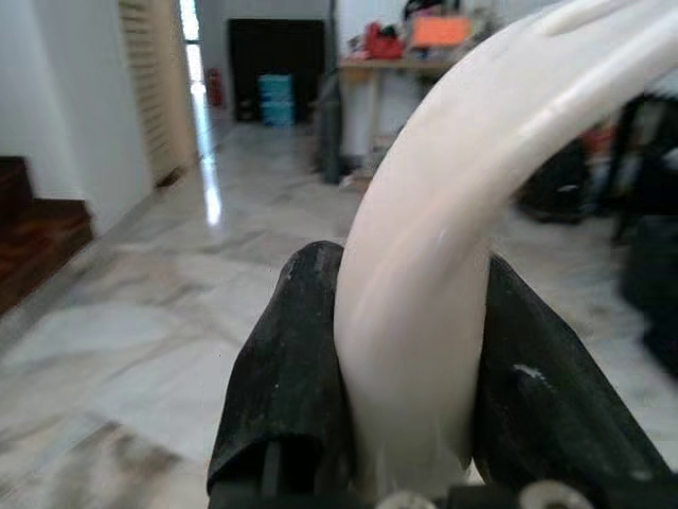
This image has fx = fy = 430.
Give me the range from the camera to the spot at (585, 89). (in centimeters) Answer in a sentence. The spot at (585, 89) lies at roughly 6.2 centimeters from the camera.
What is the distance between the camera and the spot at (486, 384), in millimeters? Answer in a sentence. Along the camera's viewing axis, the spot at (486, 384) is 61 millimeters out.
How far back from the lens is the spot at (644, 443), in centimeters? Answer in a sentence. The estimated depth of the spot at (644, 443) from the camera is 6.7 centimeters.
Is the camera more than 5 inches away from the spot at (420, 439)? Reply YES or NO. NO
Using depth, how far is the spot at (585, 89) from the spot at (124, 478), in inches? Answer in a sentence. The vector from the spot at (585, 89) to the spot at (124, 478) has a length of 41.1 inches.
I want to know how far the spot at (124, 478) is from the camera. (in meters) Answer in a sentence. The distance between the lens and the spot at (124, 478) is 0.854 meters.
